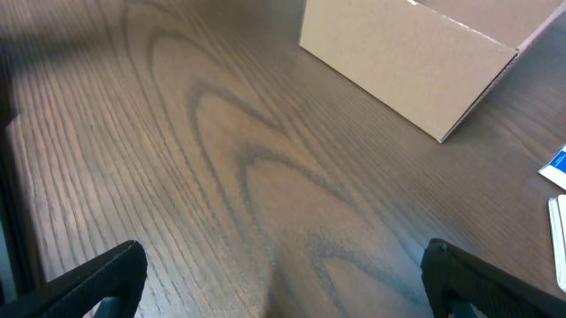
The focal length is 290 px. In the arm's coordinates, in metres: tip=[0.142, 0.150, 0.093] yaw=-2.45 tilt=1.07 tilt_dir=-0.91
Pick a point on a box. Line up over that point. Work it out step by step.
Box: at (427, 51)
Going straight down, the gripper lands at: (269, 312)
Gap right in the picture ≈ 0.115 m
Gap up in the picture ≈ 0.170 m
Picture right, in the arm's axes = (cos(yaw), sin(yaw)) = (cos(-2.45), sin(-2.45)) = (-0.770, -0.638)
Picture up, in the arm's axes = (-sin(yaw), cos(yaw)) = (0.638, -0.770)
Move = gap right · picture right + gap up · picture up = 0.115 · (-0.770, -0.638) + 0.170 · (0.638, -0.770) = (0.020, -0.204) m
New position = tip + move = (0.142, 0.150) + (0.020, -0.204) = (0.162, -0.054) m
Distance to move = √(0.020² + (-0.204)²) = 0.205 m
Already lined up (within 0.02 m)? 0.205 ≥ 0.02, so no
